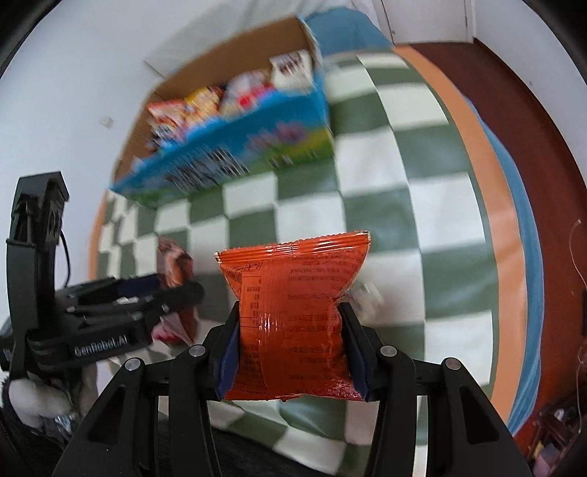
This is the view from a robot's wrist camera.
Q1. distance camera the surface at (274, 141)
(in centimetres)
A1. 22.0

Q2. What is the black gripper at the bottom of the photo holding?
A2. A shiny orange-red packet

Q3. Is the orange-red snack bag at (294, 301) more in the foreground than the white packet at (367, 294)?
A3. Yes.

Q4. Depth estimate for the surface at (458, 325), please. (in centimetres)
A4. 18.1

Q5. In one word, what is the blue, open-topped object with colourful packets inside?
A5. Box

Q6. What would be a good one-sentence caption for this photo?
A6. A robot gripper holds a shiny orange-red packet above a checkered cloth, with an open blue box of packets behind it.

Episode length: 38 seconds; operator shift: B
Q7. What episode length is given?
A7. 38 seconds

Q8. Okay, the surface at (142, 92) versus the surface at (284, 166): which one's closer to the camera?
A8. surface at (284, 166)

